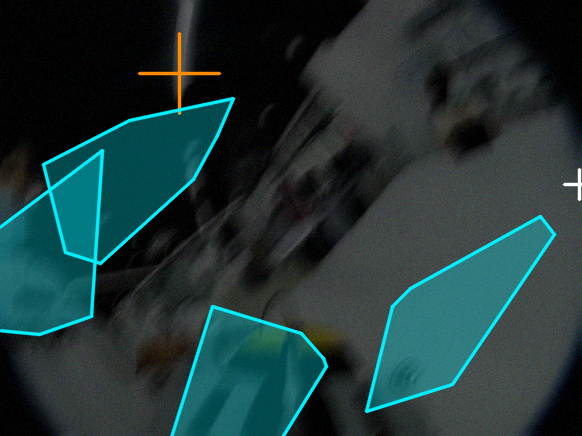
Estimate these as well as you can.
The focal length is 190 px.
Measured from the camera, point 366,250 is 0.56 m away.
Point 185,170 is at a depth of 3.01 m.
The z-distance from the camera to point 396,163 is 2.05 m.
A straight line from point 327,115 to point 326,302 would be 3.81 m long.
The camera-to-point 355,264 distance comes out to 0.54 m.
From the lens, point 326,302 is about 0.47 m away.
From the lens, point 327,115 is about 3.27 m away.
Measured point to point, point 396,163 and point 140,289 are 6.34 m apart.
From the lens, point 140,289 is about 3.95 m away.
